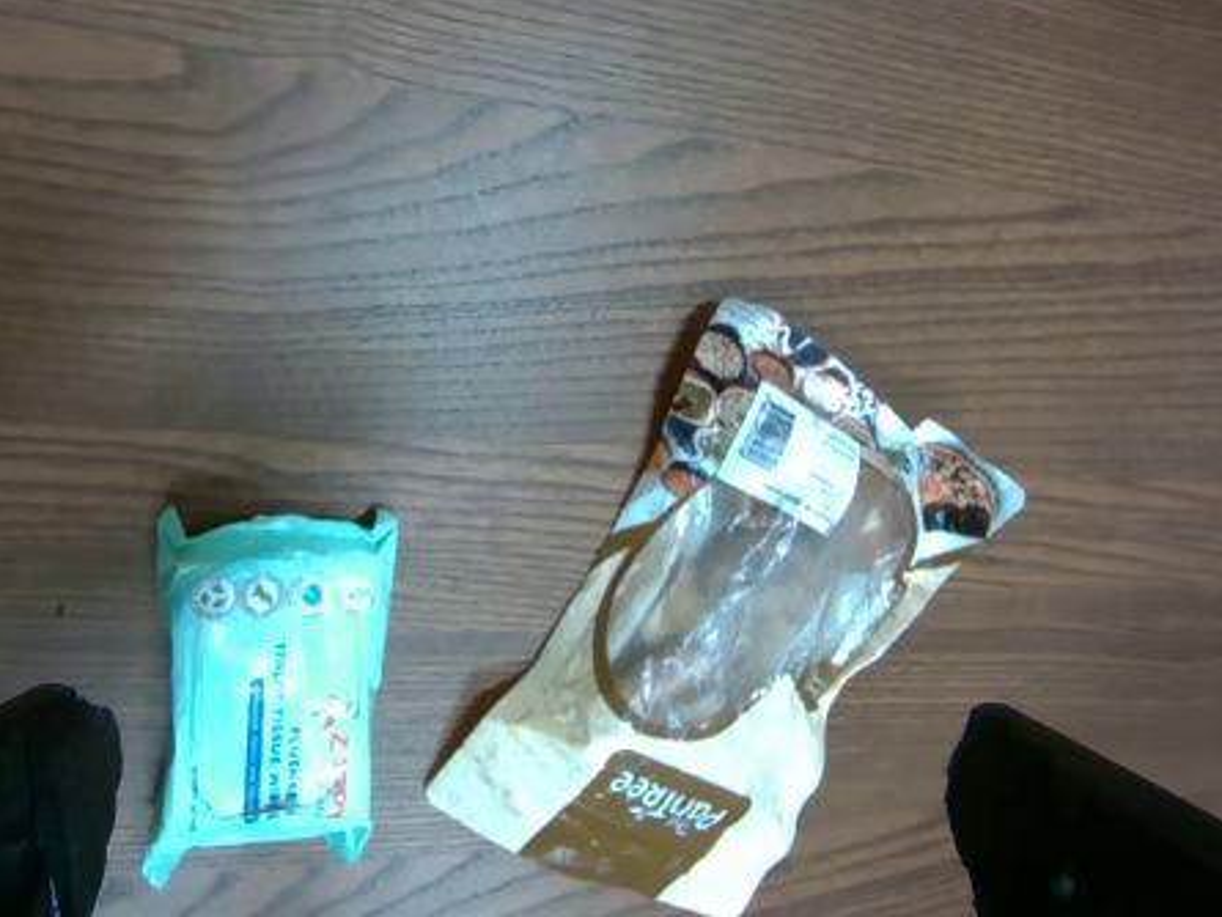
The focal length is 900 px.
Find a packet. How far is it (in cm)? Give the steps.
Pixel: (281, 583)
Endpoints: (264, 840), (278, 516)
Size in the image = sqrt((278 - 264)**2 + (840 - 516)**2) = 324 px
Physical size ~ 10.8 cm
Distance from the camera = focal length * physical size / size in the image = 900 * 10.8 / 324 = 30.0 cm
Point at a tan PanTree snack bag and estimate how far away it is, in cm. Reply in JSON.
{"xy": [635, 770], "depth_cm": 33.1}
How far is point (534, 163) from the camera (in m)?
0.316
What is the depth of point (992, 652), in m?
0.410
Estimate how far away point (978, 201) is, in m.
0.371
